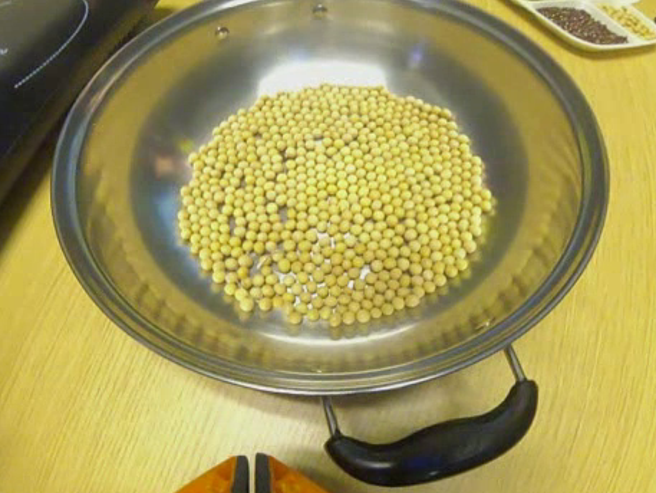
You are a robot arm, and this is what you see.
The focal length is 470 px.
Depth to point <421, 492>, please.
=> It's about 0.194 m away.
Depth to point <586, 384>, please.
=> It's about 0.213 m away.
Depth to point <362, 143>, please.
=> It's about 0.274 m away.
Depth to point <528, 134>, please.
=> It's about 0.232 m away.
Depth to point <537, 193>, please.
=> It's about 0.220 m away.
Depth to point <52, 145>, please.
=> It's about 0.319 m away.
